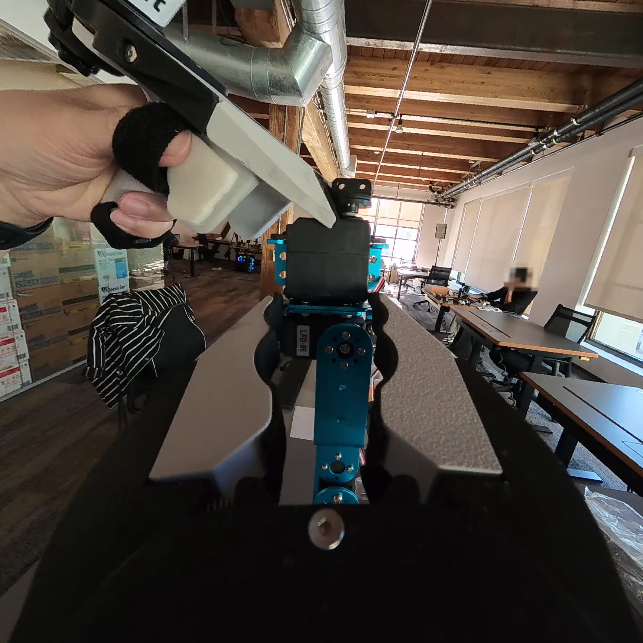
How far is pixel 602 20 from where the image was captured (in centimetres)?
238.6

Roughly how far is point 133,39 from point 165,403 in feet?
0.448

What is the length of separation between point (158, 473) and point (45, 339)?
3.234 meters

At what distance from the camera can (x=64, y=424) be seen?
6.700ft

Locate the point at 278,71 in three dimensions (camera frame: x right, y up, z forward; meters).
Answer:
(-0.318, 1.873, 2.257)

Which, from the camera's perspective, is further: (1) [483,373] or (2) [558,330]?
(1) [483,373]

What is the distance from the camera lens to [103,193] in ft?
0.582

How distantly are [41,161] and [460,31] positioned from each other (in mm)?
3641

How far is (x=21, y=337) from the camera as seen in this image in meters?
2.290

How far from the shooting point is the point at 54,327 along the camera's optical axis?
2530 millimetres

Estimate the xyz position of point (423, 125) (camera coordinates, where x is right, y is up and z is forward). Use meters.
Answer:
(1.640, 3.105, 4.689)

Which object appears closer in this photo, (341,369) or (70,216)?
(341,369)

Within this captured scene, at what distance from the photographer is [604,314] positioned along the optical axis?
12.956 ft

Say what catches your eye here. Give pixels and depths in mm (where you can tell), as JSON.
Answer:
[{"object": "person", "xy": [515, 292]}, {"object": "top servo", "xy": [328, 261], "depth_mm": 141}]

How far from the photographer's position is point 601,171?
3920mm

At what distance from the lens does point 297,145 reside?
321.0cm

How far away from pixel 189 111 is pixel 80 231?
3278 mm

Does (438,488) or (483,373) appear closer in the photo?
(438,488)
